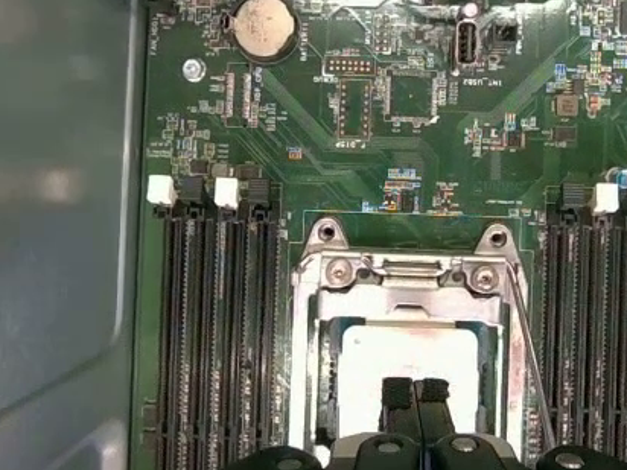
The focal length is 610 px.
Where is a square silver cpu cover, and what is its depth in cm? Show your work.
Location: (355, 292)
Opposite edges: (293, 332), (523, 335)
Size in the image = sqrt((523 - 293)**2 + (335 - 332)**2) = 230 px
True size ~ 7.4 cm
Distance = focal length * true size / size in the image = 610 * 7.4 / 230 = 19.6 cm
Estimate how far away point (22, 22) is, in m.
0.14
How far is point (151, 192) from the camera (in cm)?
18.1
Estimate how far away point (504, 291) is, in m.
0.19
